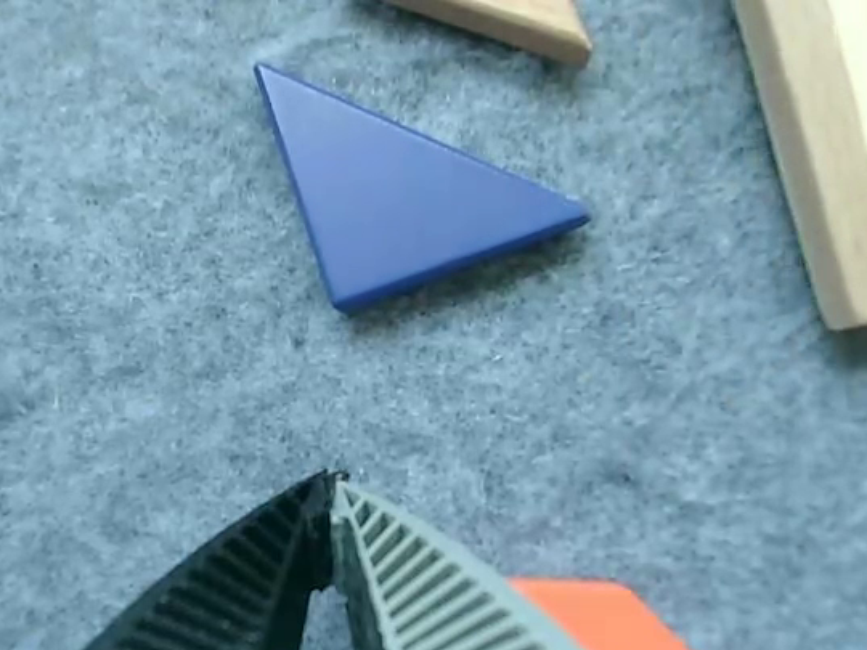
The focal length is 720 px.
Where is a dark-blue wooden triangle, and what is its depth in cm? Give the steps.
Position in the image: (398, 217)
Edge pixels: (347, 311), (425, 135)
Size in pixels = √((425 - 347)² + (311 - 135)²) = 193 px
Real size ≈ 3.3 cm
Distance from the camera = focal length · real size / size in pixels = 720 · 3.3 / 193 = 12.3 cm
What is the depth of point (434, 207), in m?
0.12
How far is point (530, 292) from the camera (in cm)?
13.0
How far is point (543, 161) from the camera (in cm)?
13.1
